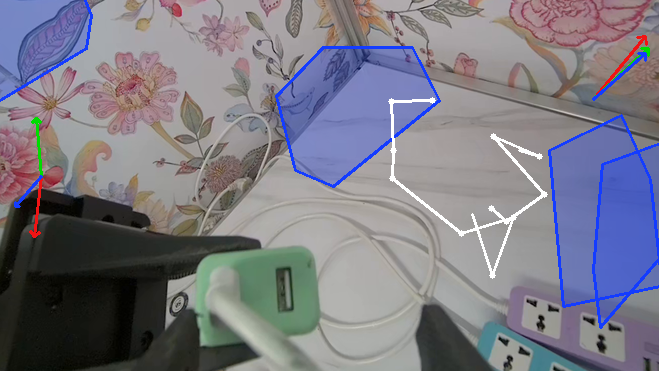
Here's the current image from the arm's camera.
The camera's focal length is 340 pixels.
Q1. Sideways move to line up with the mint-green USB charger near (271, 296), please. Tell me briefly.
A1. Looks like 0.4 in to the left.

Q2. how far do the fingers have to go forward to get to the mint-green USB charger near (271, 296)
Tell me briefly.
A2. Roughly 0.4 in ahead of the tips.

